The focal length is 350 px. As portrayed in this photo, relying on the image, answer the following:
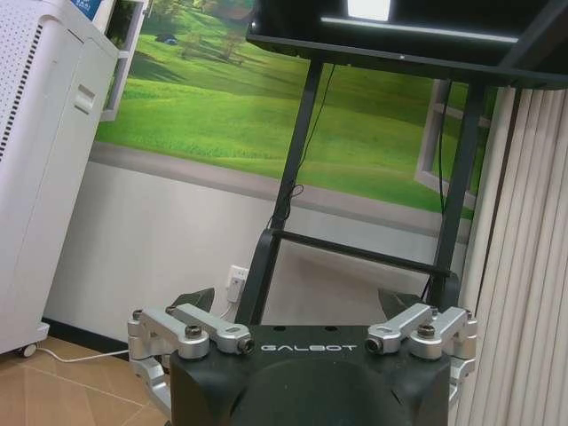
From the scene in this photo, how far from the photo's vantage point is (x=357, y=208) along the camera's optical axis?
1.23m

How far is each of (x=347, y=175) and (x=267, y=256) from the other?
45.0cm

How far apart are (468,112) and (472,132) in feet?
0.22

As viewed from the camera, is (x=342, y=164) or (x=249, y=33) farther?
(x=342, y=164)

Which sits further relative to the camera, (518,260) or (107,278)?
(107,278)

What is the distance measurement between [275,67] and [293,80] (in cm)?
8.9

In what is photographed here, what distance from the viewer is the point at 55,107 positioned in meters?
0.98

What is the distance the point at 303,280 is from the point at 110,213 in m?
0.79

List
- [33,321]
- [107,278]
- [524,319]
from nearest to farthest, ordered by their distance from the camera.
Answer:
[524,319]
[33,321]
[107,278]

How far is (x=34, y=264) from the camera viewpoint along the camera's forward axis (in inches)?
40.83

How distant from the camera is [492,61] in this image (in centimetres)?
96.6

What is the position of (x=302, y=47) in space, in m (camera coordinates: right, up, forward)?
(0.071, 0.517, 1.064)

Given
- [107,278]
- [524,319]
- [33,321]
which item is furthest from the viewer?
[107,278]

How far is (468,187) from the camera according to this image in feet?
3.87

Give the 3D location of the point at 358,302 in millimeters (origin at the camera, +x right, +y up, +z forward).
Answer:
(276, -300, 1198)

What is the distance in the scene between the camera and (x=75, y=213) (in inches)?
53.70

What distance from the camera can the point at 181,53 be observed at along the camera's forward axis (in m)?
1.38

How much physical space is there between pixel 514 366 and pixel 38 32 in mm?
1592

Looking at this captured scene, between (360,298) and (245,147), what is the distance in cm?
68.7

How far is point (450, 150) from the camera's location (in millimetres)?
1208

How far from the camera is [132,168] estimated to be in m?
1.36

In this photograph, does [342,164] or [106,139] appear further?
[106,139]

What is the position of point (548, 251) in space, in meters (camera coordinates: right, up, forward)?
(0.786, -0.106, 1.003)
